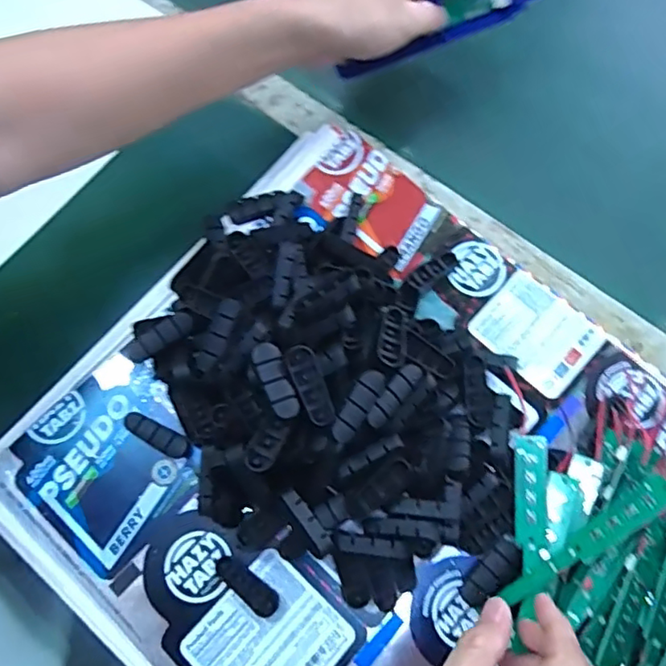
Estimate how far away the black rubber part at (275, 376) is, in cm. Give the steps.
Opposite edges: (261, 343), (288, 419)
True span ≈ 4.8 cm
Span in the image = √((288 - 261)² + (419 - 343)²) = 81 px
Focal length ≈ 580 px
Depth = focal length × true span / span in the image = 580 × 4.8 / 81 = 34.4 cm
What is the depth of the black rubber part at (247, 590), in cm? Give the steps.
Opposite edges: (219, 559), (275, 612)
True span ≈ 5.0 cm
Span in the image = √((275 - 219)² + (612 - 559)²) = 77 px
Depth = focal length × true span / span in the image = 580 × 5.0 / 77 = 37.7 cm
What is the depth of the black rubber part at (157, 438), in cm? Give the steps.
Opposite edges: (124, 418), (191, 454)
True span ≈ 5.2 cm
Span in the image = √((191 - 124)² + (454 - 418)²) = 76 px
Depth = focal length × true span / span in the image = 580 × 5.2 / 76 = 39.7 cm
